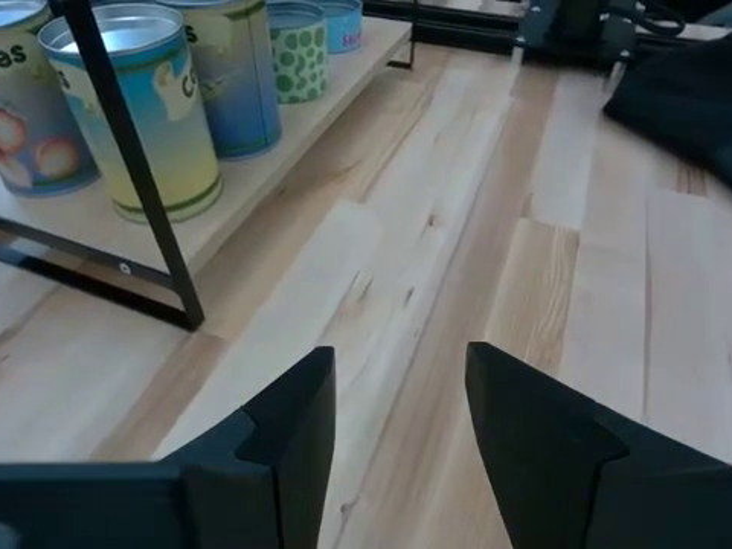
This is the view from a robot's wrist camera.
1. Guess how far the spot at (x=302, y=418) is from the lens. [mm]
Looks like 71 millimetres.
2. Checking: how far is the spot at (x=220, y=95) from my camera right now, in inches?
Approximately 12.0 inches.
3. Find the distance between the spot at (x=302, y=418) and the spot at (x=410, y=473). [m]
About 0.180 metres apart.
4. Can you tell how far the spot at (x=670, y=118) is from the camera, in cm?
The depth is 43.9 centimetres.
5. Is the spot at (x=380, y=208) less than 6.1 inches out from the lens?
no
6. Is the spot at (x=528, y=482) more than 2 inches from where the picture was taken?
yes
